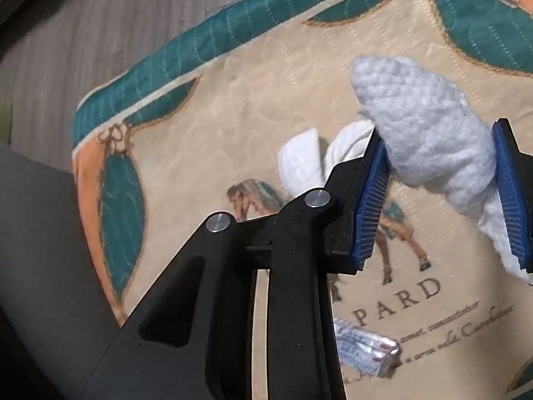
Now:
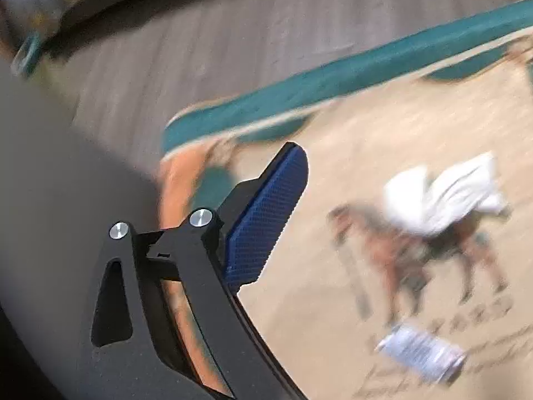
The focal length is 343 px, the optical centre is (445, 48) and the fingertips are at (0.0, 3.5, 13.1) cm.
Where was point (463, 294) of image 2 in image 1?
[383, 276]
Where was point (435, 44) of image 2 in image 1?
out of view
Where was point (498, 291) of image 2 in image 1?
[423, 271]
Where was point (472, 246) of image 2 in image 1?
[384, 219]
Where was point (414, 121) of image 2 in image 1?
[303, 74]
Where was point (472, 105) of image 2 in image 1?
[368, 49]
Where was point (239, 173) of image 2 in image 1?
[137, 159]
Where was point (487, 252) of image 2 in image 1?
[402, 225]
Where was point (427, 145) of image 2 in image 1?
[320, 102]
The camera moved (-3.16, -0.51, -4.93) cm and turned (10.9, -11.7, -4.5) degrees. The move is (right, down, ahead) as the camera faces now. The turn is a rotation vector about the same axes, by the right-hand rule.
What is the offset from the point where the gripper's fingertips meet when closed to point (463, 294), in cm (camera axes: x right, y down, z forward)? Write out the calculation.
In image 1: (383, 276)
Lens distortion: too large to triangulate
Estimated depth ≈ 20.8 cm
Right of the camera ≈ 1.3 cm
Down from the camera ≈ 18.4 cm
Offset = (right, down, depth) - fingertips = (1.3, 18.4, 20.8) - (0.0, 3.5, 13.1) = (1.3, 14.9, 7.7) cm
Between the fingers? no
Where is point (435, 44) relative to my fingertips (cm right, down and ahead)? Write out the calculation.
In image 1: out of view, so can't triangulate
Estimated depth ≈ 33.2 cm
Right of the camera = (x - centre x) · depth / focal length = (435 - 445) · 33.2 / 343 = -1.0 cm
Down from the camera = (y - centre y) · depth / focal length = (44 - 48) · 33.2 / 343 = -0.4 cm
Offset = (right, down, depth) - fingertips = (-1.0, -0.4, 33.2) - (0.0, 3.5, 13.1) = (-1.0, -3.9, 20.1) cm
Between the fingers? no
